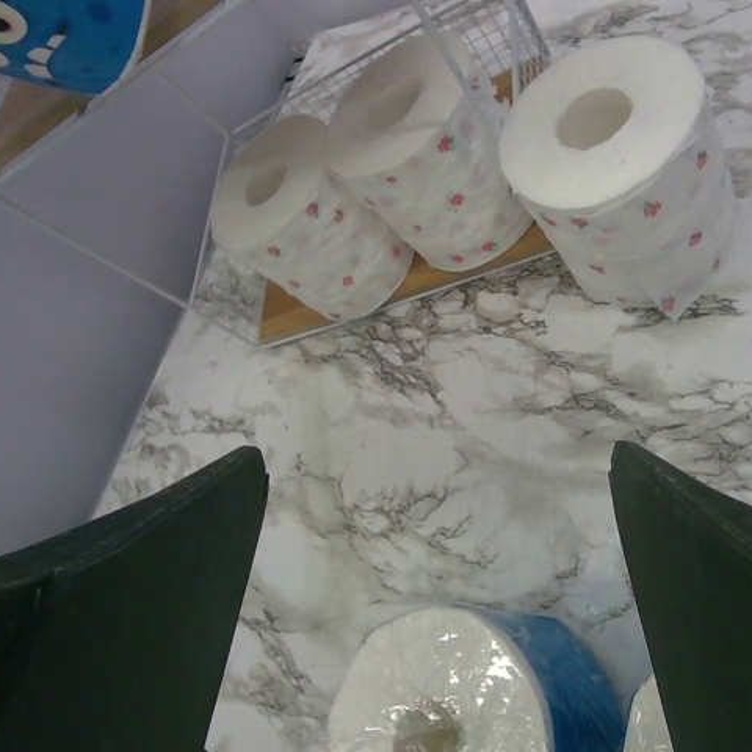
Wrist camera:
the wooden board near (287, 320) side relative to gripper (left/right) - Left
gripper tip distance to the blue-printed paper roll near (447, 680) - 15.6 cm
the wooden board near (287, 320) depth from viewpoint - 54.8 cm
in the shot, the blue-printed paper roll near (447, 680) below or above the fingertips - Below
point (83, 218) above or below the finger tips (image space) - Above
